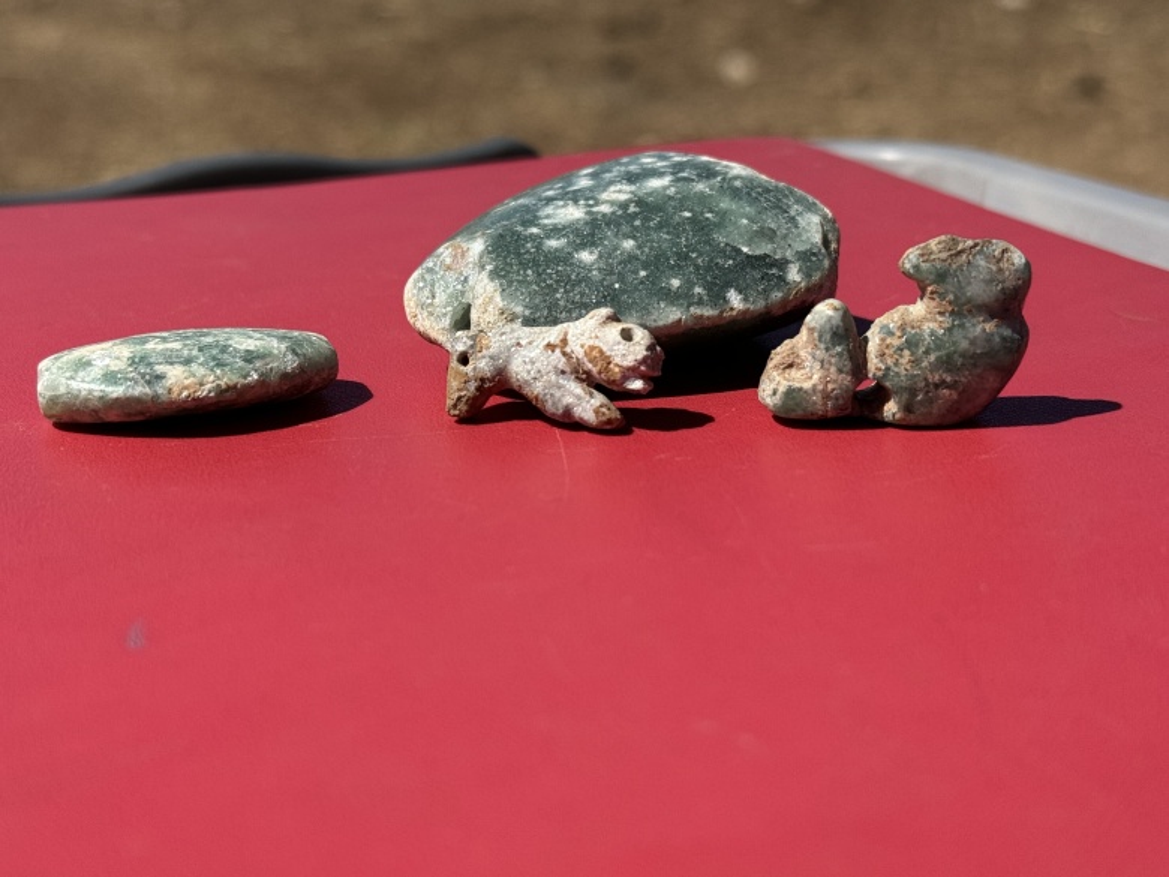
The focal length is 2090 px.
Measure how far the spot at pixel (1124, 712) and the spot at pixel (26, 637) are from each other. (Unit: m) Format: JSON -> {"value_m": 0.130}
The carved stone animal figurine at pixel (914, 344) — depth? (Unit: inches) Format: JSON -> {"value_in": 11.4}
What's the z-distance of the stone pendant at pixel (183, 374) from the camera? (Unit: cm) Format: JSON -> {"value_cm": 29.4}
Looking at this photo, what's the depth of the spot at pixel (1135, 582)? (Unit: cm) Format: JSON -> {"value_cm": 26.0}
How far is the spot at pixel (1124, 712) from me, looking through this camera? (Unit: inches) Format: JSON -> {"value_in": 9.3}
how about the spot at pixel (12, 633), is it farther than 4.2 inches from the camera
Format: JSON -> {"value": true}
